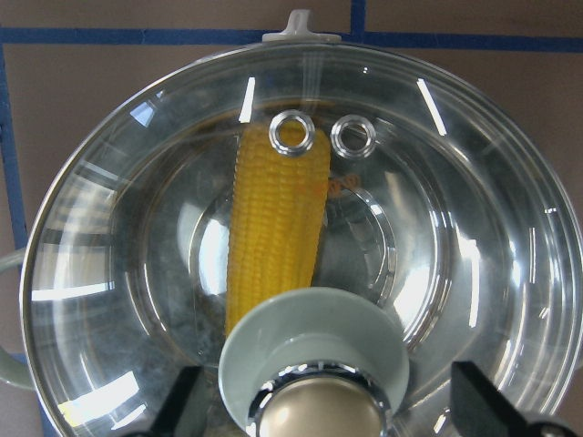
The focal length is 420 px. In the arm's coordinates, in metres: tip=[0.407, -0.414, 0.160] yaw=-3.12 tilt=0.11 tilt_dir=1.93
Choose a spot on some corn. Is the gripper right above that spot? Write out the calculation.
Corn: pixel (280, 190)
Spot straight below the gripper: (325, 373)
Offset right in the picture ≈ -0.016 m
Offset up in the picture ≈ 0.062 m
Picture right, in the arm's axes = (cos(yaw), sin(yaw)) = (cos(-3.12), sin(-3.12)) = (-1.000, -0.022)
Picture up, in the arm's axes = (-sin(yaw), cos(yaw)) = (0.022, -1.000)
Move = offset right * picture right + offset up * picture up = -0.016 * (-1.000, -0.022) + 0.062 * (0.022, -1.000) = (0.017, -0.062) m
New position = tip + move = (0.407, -0.414) + (0.017, -0.062) = (0.424, -0.476) m
Distance to move = sqrt(0.017^2 + (-0.062)^2) = 0.064 m
Lined up (within 0.02 m)? 0.064 >= 0.02, so no
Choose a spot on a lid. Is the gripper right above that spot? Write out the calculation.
Lid: pixel (450, 227)
Spot straight below the gripper: (325, 373)
Offset right in the picture ≈ 0.083 m
Offset up in the picture ≈ 0.035 m
Picture right, in the arm's axes = (cos(yaw), sin(yaw)) = (cos(-3.12), sin(-3.12)) = (-1.000, -0.022)
Picture up, in the arm's axes = (-sin(yaw), cos(yaw)) = (0.022, -1.000)
Move = offset right * picture right + offset up * picture up = 0.083 * (-1.000, -0.022) + 0.035 * (0.022, -1.000) = (-0.082, -0.037) m
New position = tip + move = (0.407, -0.414) + (-0.082, -0.037) = (0.325, -0.451) m
Distance to move = sqrt((-0.082)^2 + (-0.037)^2) = 0.090 m
Lined up (within 0.02 m)? 0.090 >= 0.02, so no
